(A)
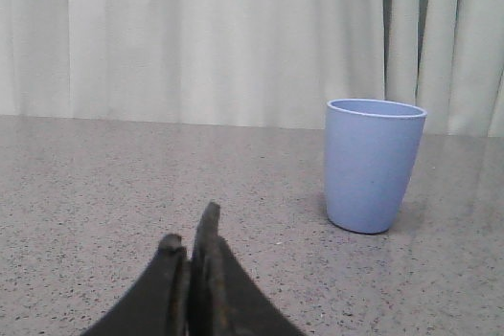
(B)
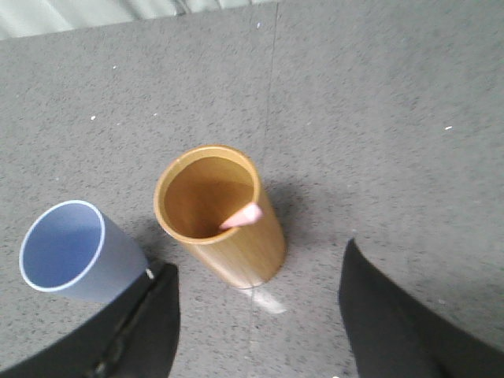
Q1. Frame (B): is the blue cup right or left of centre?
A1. left

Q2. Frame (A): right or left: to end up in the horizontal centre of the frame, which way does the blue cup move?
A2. left

